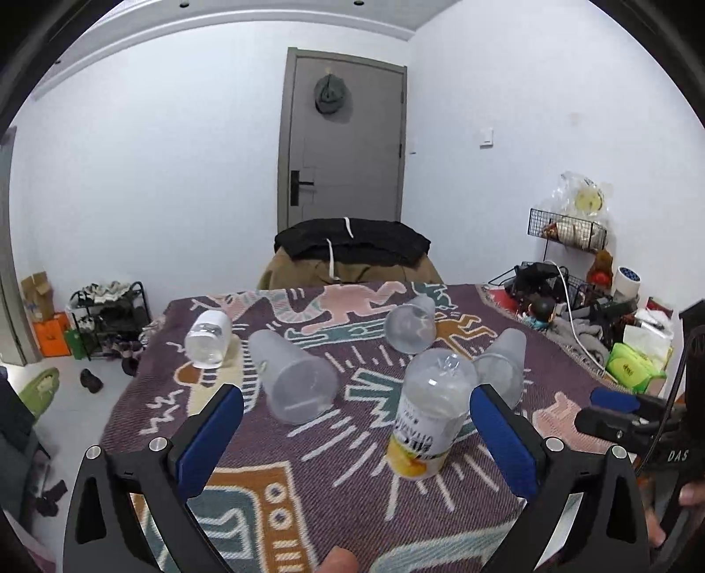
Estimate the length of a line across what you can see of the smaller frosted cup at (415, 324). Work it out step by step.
True size ≈ 9.1 cm
Edge pixels: (387, 341), (435, 314)
Size in the image = sqrt((435 - 387)^2 + (341 - 314)^2) = 55 px
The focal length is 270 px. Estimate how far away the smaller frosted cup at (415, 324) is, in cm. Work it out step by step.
Depth = focal length * true size / size in the image = 270 * 9.1 / 55 = 44.7 cm
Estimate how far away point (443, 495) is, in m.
0.205
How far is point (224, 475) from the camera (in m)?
0.210
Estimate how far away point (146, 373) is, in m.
0.293
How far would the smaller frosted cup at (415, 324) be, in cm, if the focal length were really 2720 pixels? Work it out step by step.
Depth = focal length * true size / size in the image = 2720 * 9.1 / 55 = 450.0 cm
